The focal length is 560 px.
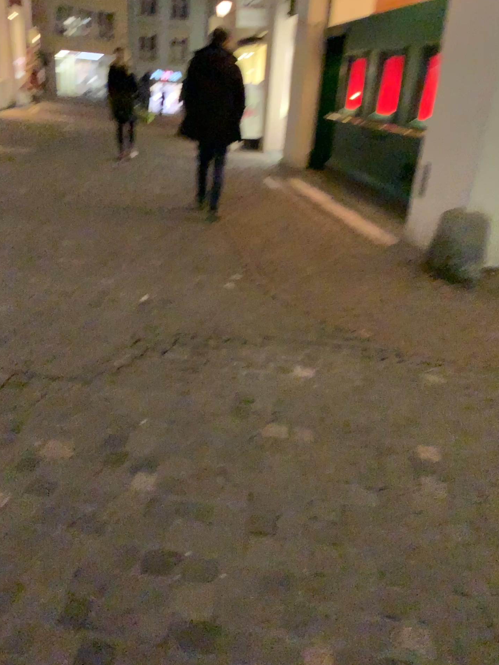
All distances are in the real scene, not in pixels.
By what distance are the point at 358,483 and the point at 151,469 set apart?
72 centimetres

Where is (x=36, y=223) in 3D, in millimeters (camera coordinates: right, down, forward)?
(-1688, -866, 4395)

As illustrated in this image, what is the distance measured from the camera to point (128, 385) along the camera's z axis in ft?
7.73

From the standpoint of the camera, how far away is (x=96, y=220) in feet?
15.1

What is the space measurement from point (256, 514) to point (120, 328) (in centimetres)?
142

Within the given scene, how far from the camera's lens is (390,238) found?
4.94 m

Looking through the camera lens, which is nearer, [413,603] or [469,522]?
[413,603]

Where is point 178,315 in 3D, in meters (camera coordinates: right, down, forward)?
(-0.40, -0.10, 3.08)

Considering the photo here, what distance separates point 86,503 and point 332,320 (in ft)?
6.27

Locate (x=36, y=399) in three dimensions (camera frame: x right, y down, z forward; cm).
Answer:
(-84, 26, 219)

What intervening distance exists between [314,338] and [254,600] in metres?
1.70

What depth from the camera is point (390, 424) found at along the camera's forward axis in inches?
90.4

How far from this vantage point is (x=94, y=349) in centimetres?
261

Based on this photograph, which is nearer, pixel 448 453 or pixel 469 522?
pixel 469 522

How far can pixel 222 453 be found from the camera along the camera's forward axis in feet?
6.58

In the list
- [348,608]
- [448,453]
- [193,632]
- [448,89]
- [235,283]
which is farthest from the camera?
[448,89]

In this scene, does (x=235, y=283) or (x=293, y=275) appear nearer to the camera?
(x=235, y=283)

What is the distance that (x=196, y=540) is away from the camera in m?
1.63

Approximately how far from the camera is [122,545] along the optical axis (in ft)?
5.18

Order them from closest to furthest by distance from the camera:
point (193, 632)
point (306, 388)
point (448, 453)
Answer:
point (193, 632)
point (448, 453)
point (306, 388)

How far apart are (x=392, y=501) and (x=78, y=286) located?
7.31ft

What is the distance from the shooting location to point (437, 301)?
369 cm

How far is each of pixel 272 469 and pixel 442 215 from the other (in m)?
3.15
